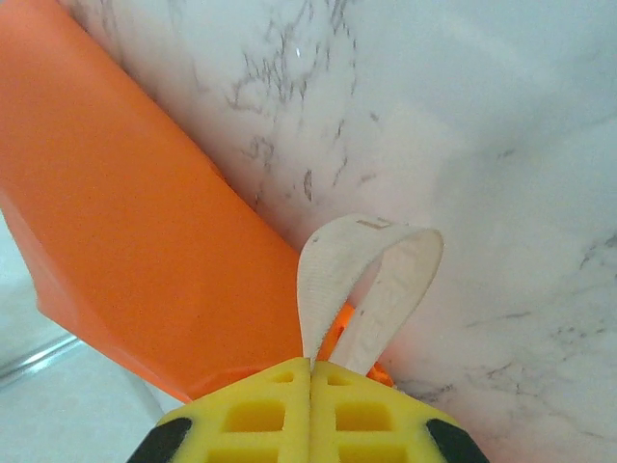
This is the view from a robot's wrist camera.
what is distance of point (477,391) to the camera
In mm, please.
Approximately 150 mm.
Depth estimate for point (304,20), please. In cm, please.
About 13.8 cm.
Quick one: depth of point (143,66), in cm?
I'd estimate 23.6 cm.
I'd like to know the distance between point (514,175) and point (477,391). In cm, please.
Around 9.0 cm, point to point.
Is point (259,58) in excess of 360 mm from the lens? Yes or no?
No
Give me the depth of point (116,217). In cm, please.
It's about 17.5 cm away.
